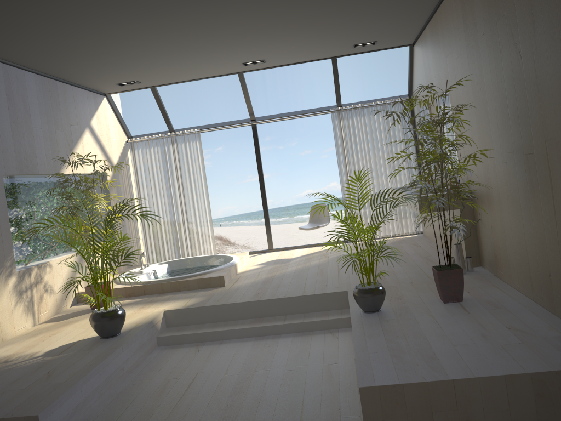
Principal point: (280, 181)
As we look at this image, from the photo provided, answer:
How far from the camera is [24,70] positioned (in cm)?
537

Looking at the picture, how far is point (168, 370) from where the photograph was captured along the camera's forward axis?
3932mm

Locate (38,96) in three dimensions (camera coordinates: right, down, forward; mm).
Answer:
(-2782, -979, 5577)

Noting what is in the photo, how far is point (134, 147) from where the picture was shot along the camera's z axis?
308 inches

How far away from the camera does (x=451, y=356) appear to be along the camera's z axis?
2.81m

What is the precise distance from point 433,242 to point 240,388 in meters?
3.98

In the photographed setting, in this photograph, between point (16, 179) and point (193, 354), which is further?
point (16, 179)

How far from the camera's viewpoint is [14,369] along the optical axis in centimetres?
364

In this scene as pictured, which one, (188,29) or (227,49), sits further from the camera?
(227,49)

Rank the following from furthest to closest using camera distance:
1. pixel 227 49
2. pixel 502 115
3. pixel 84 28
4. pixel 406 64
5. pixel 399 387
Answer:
pixel 406 64
pixel 227 49
pixel 84 28
pixel 502 115
pixel 399 387

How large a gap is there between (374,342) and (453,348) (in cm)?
51

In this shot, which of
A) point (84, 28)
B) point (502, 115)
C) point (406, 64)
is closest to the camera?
point (502, 115)

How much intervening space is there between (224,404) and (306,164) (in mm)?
14947

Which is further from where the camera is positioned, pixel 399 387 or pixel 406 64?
pixel 406 64

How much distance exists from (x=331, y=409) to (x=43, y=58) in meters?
4.49

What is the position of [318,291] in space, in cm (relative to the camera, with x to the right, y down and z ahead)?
(37, 108, 477)

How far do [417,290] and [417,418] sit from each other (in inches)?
72.6

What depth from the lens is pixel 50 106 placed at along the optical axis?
5783mm

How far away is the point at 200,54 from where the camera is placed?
230 inches

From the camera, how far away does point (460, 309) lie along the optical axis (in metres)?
3.63

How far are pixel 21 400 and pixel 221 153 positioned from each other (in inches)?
588

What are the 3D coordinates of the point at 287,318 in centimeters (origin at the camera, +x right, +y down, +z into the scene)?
(6, 130, 458)

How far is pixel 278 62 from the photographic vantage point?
6.80m
